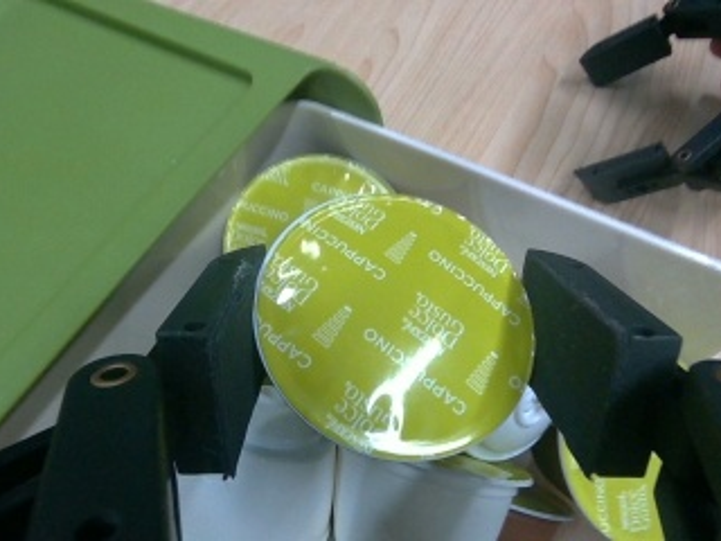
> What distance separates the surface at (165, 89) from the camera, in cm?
12.4
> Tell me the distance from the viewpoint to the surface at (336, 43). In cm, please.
31.4
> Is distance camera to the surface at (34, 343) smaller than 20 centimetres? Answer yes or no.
yes
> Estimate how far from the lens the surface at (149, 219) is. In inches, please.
4.1
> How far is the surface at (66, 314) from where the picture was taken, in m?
0.094
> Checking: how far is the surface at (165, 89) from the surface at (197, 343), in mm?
85
